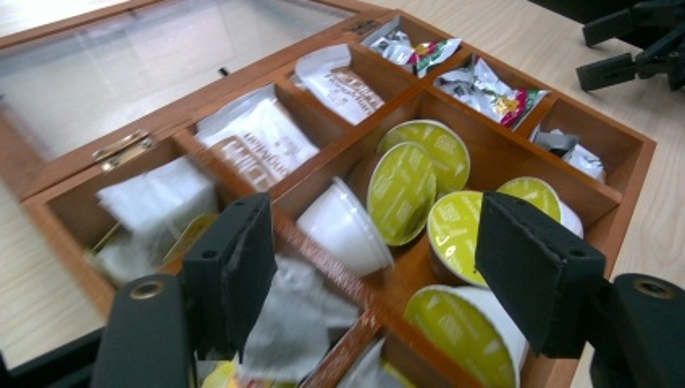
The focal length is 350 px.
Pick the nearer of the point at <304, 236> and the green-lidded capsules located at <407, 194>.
I'd say the point at <304, 236>.
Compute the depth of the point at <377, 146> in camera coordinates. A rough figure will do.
I'd estimate 200 millimetres.
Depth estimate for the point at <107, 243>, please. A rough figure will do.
Somewhere near 151 millimetres.
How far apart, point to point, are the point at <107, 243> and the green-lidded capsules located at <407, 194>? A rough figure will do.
roughly 140 millimetres
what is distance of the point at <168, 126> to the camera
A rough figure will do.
It's 169 millimetres away.
